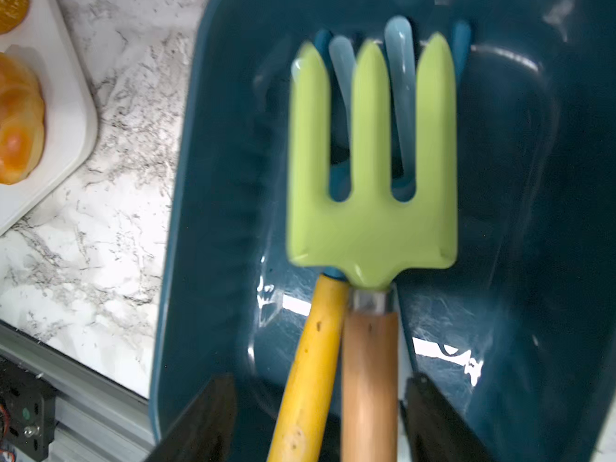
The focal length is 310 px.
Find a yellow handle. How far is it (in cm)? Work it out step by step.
Position in the image: (294, 452)
Opposite edges: (286, 383), (331, 393)
Size in pixels = √((331 - 286)² + (393 - 383)²) = 46 px
Actual size ≈ 2.1 cm
Depth = focal length · actual size / size in pixels = 310 · 2.1 / 46 = 14.2 cm
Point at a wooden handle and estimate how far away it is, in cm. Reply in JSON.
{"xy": [371, 332], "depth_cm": 12.8}
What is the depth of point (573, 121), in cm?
12.7
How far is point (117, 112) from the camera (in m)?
0.247
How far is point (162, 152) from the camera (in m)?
0.232
